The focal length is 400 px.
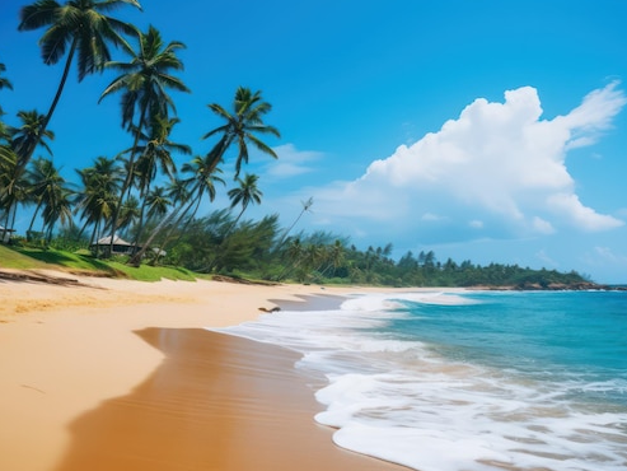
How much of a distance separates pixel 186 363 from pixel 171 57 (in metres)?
27.1

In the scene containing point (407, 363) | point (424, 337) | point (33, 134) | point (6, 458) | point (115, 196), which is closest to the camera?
point (6, 458)

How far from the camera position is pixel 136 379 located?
520 centimetres

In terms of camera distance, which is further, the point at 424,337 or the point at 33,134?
the point at 33,134

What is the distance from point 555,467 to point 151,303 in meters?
14.2

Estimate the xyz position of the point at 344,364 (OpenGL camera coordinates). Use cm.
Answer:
(60, -249, -757)

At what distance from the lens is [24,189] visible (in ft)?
138

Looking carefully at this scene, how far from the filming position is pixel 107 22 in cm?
2217

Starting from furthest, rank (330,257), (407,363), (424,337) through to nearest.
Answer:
(330,257) > (424,337) > (407,363)

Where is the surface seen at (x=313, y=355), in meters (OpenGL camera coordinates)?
(0.01, -2.53, -8.28)

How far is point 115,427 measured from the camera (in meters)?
3.55

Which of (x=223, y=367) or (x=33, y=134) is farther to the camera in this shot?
(x=33, y=134)

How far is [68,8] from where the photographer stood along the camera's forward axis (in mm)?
21078

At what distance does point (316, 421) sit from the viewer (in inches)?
168

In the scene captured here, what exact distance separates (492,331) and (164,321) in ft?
41.1

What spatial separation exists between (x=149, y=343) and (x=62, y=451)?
16.6ft

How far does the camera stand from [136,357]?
21.1ft

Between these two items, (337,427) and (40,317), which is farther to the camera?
(40,317)

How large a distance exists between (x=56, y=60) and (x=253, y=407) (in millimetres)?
24803

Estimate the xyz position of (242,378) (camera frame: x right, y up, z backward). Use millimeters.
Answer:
(-1041, -2120, -5883)

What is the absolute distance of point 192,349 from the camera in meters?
7.69

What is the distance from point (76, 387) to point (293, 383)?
2736 millimetres

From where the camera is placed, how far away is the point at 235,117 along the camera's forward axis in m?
32.9
